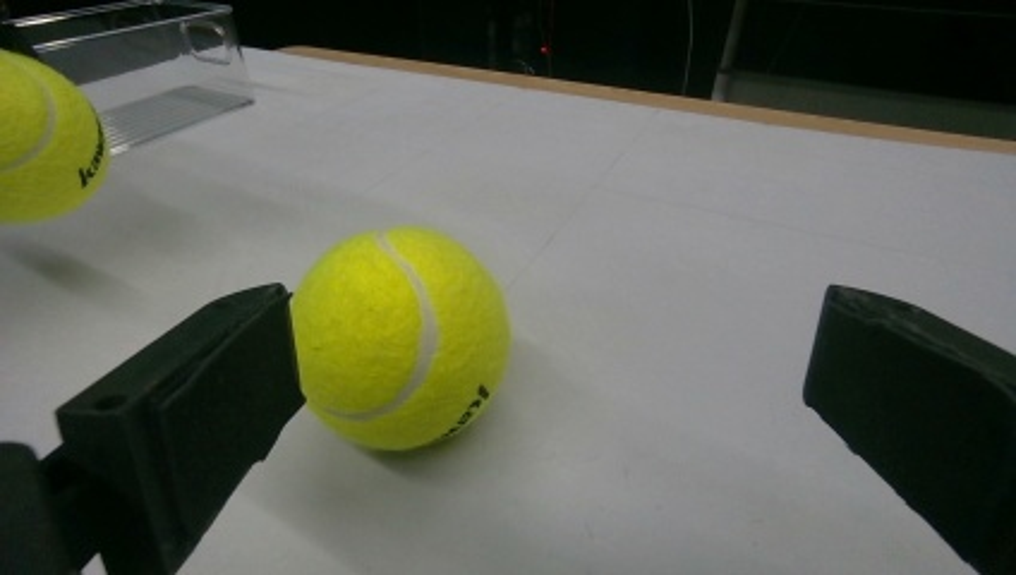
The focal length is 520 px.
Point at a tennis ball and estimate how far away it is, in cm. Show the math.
Pixel: (401, 315)
Opposite edges: (385, 230), (420, 445)
Size in pixels = sqrt((420 - 385)**2 + (445 - 230)**2) = 218 px
True size ~ 6.0 cm
Distance from the camera = focal length * true size / size in pixels = 520 * 6.0 / 218 = 14.3 cm
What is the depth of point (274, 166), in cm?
33.6
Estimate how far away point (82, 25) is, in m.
0.38
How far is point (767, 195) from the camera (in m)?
0.30
